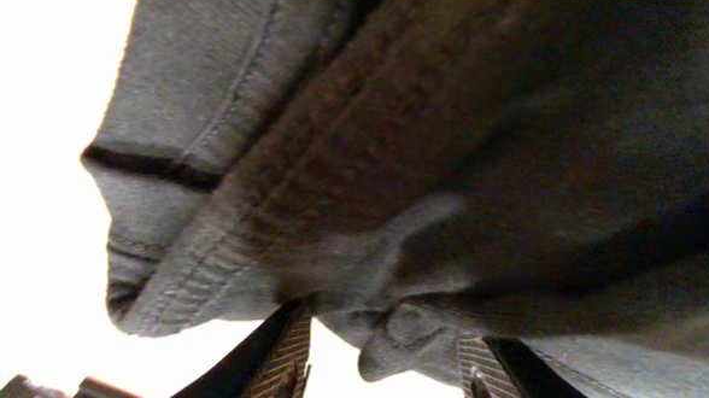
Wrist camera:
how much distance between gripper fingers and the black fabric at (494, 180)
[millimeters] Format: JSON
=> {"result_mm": 44}
